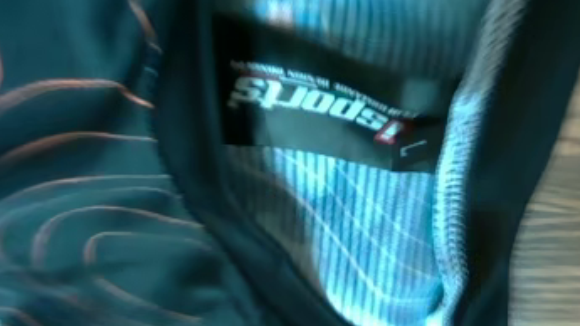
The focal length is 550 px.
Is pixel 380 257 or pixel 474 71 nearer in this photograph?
pixel 474 71

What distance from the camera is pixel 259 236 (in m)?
0.162

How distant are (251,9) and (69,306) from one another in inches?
4.75

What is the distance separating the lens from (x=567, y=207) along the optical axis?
0.137m

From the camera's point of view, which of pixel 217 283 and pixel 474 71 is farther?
pixel 217 283

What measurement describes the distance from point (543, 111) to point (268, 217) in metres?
0.081

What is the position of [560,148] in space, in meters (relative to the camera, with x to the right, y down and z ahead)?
(0.068, -0.004, 0.130)

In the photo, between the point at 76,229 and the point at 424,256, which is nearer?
the point at 424,256

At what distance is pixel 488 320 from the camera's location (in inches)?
6.14

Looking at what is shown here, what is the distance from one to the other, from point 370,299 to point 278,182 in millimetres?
46

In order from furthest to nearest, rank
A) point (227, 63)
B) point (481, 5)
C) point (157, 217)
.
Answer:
point (157, 217), point (227, 63), point (481, 5)

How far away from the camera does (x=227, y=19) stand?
0.135m

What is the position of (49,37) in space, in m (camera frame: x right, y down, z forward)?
(-0.060, -0.032, 0.148)

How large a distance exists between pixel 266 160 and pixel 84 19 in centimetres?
5.6

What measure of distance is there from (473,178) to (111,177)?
10.1 cm

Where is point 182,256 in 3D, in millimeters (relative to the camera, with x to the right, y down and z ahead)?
(-32, 28, 171)

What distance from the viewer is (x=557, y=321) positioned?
0.506ft

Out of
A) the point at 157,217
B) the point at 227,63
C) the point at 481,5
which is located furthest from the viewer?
the point at 157,217

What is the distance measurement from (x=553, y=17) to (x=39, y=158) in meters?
0.142

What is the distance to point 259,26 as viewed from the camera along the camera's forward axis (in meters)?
0.134

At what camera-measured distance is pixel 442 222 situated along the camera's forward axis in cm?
14.3

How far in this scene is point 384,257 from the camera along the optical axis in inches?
6.09

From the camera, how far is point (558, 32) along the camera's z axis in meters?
0.117
